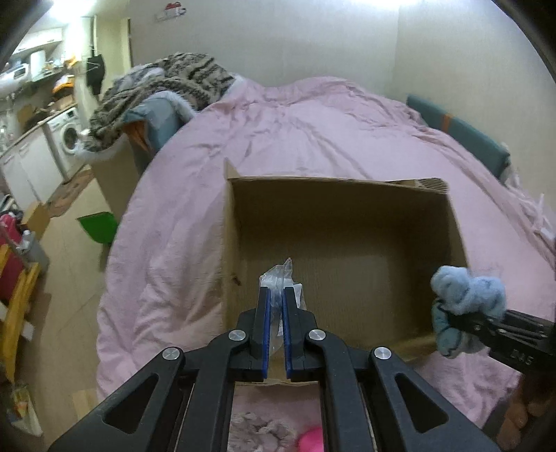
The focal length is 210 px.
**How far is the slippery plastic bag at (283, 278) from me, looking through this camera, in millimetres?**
Somewhere near 130 millimetres.

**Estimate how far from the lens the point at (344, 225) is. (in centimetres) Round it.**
30 centimetres or so.

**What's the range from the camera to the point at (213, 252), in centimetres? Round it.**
Roughly 32 centimetres from the viewpoint.

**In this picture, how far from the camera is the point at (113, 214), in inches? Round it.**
32 inches.

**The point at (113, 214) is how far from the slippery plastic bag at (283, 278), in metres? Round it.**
approx 1.05 metres

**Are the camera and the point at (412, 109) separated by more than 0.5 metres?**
Yes.

